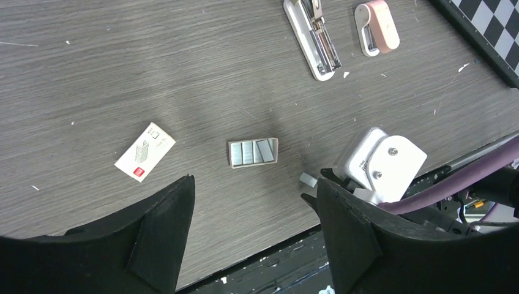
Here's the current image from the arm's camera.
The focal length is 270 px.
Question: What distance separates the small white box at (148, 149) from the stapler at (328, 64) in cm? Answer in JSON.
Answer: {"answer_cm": 22.9}

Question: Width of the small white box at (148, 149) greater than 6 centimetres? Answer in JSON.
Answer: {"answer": false}

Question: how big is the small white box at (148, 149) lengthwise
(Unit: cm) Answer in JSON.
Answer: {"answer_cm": 5.5}

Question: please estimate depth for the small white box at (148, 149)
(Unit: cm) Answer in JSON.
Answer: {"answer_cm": 26.1}

